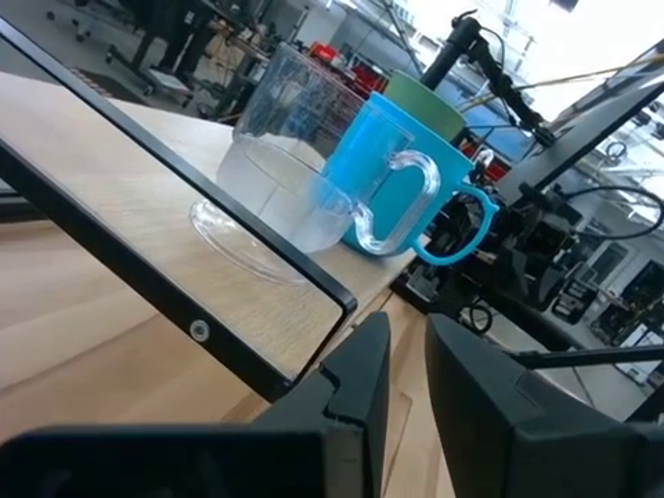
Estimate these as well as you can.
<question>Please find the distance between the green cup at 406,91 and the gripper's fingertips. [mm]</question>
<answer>326 mm in a straight line.</answer>
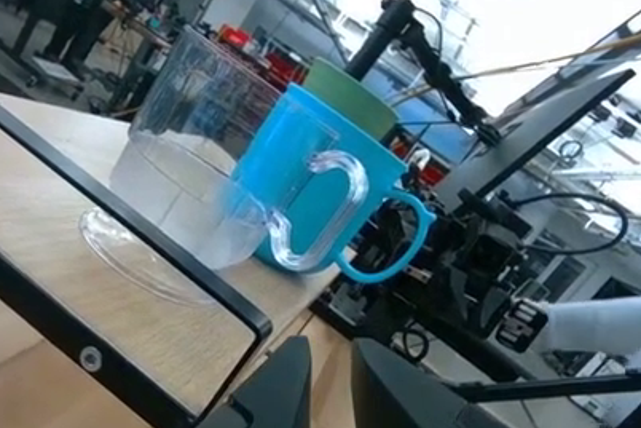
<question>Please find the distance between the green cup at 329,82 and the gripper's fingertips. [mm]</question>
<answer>327 mm in a straight line.</answer>
